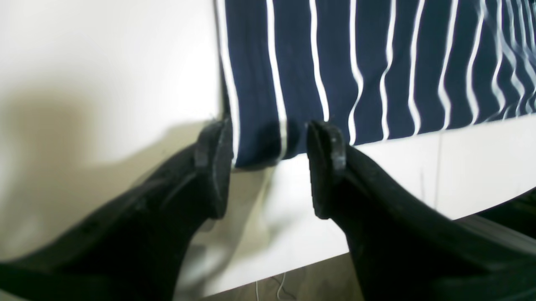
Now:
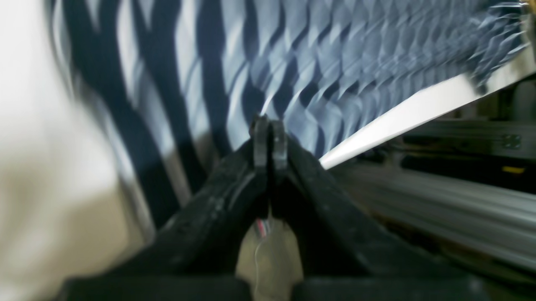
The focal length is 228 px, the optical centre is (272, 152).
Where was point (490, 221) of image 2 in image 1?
out of view
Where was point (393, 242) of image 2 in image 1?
on the gripper
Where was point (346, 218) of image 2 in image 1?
on the gripper
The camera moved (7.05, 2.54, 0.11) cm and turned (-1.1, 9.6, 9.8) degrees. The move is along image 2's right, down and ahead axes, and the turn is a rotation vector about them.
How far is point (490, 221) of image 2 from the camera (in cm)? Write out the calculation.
In image 1: out of view, so can't triangulate
Depth by eye ≈ 26.4 cm
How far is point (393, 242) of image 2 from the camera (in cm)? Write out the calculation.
In image 1: it moves with the camera, so can't triangulate
Depth by eye ≈ 5.6 cm
